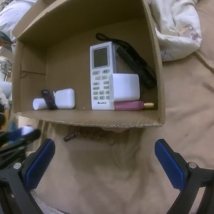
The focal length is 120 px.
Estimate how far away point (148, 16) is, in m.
0.085
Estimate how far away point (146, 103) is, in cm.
17.5
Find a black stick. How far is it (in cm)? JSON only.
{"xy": [48, 99], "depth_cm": 24.9}
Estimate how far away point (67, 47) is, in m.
0.251
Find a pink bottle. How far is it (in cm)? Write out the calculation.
Position in the image: (131, 105)
Opposite edges: (114, 106), (154, 104)
Apparent size = √((154 − 114)² + (106 − 104)²) = 40 px
Actual size ≈ 6.1 cm
Depth = focal length × actual size ÷ apparent size = 120 × 6.1 ÷ 40 = 18.3 cm
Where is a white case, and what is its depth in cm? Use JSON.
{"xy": [65, 98], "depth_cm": 23.9}
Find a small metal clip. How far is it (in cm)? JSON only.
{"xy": [71, 136], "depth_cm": 22.9}
